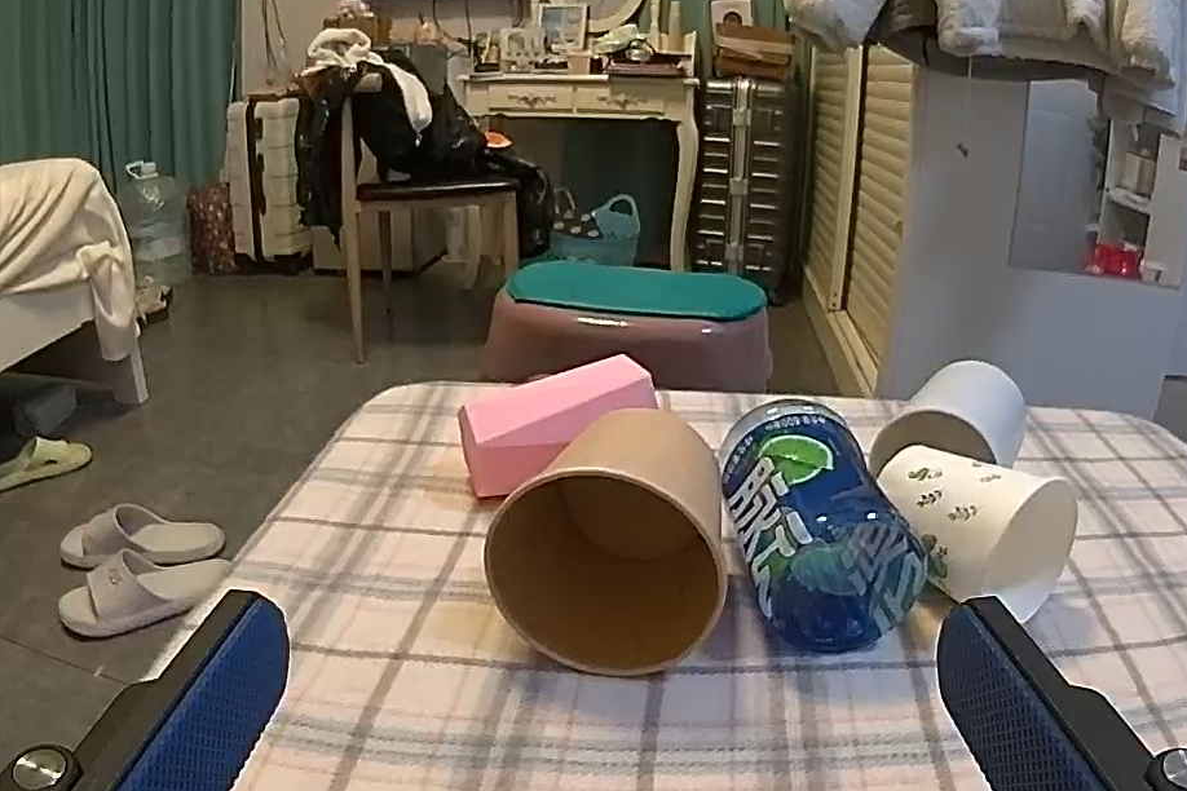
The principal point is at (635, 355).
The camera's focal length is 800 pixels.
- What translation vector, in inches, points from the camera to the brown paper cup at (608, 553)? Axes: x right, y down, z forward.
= (-0.1, 3.3, 14.3)
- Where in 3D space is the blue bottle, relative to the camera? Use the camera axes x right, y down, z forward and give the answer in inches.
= (3.3, 2.8, 11.2)
